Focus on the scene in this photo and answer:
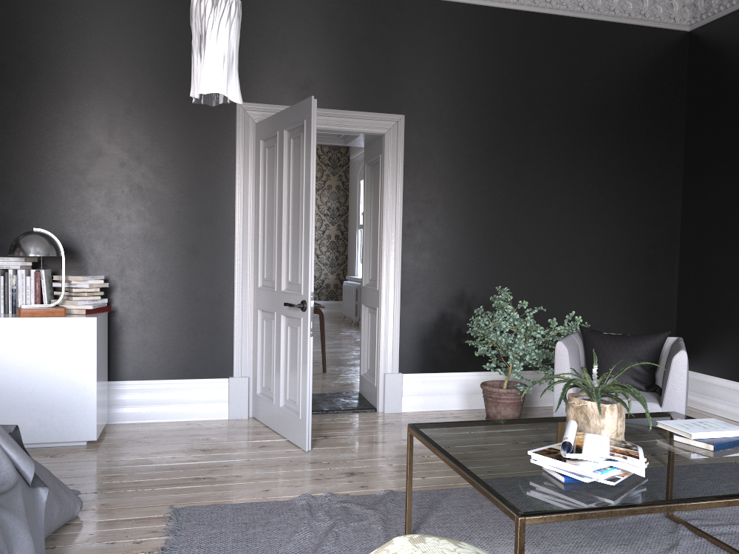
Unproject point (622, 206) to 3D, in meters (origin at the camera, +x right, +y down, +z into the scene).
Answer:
(2.36, -0.66, 6.13)

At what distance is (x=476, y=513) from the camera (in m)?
3.39

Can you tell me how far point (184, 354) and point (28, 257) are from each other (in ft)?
4.43

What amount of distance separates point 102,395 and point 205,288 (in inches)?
43.7

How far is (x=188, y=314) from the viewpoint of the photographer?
5.18 metres

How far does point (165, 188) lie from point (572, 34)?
3811 millimetres

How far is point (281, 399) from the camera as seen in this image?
4796mm

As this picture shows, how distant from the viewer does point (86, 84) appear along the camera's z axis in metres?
4.94

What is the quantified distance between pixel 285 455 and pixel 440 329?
197 cm

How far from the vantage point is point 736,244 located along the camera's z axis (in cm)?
564

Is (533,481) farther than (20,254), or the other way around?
(20,254)

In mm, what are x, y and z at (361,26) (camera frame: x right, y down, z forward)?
(-64, -2064, 5450)

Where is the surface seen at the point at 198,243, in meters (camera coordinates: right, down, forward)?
(-1.35, -0.27, 5.18)

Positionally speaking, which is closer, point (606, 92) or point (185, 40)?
point (185, 40)

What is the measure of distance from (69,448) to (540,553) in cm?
315

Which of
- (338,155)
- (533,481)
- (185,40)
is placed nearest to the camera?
(533,481)

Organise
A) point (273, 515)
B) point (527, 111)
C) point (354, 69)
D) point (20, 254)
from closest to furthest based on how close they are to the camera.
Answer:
point (273, 515) → point (20, 254) → point (354, 69) → point (527, 111)

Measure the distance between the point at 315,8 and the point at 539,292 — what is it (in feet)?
10.2

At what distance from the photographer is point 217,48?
2227 millimetres

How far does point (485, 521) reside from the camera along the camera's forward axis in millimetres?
3288

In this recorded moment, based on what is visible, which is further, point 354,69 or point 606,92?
point 606,92

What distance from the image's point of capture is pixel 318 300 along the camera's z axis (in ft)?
48.0

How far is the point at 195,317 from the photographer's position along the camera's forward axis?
5.20m
